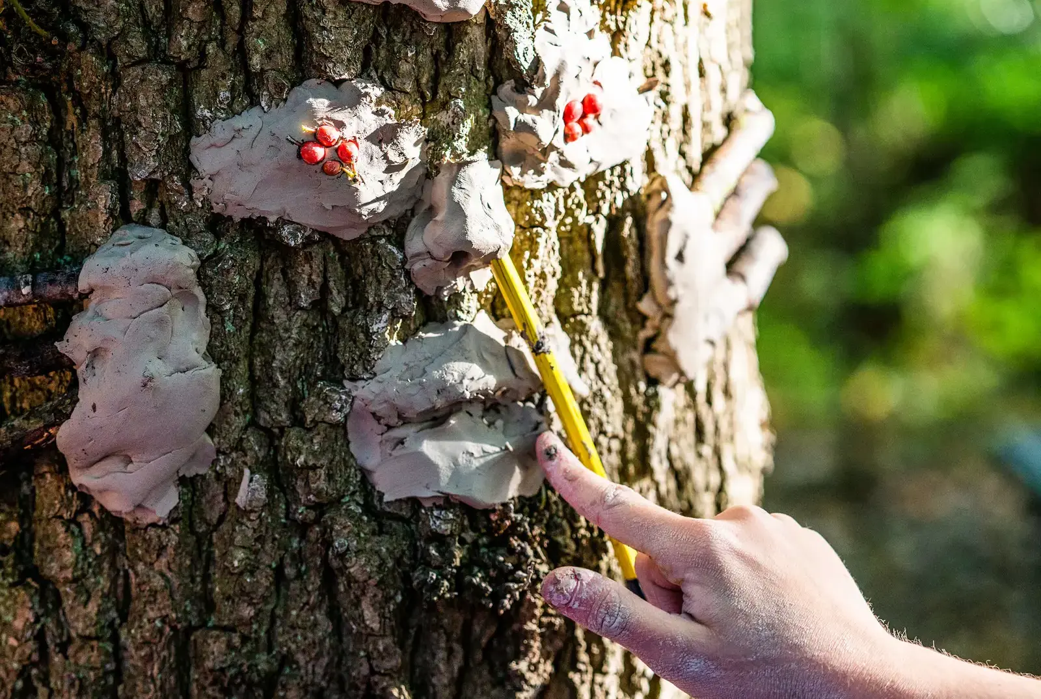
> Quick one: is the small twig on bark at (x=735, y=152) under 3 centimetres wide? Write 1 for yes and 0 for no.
1
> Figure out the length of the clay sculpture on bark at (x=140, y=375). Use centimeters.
11.0 centimetres.
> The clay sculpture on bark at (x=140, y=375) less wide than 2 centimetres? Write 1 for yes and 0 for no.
0
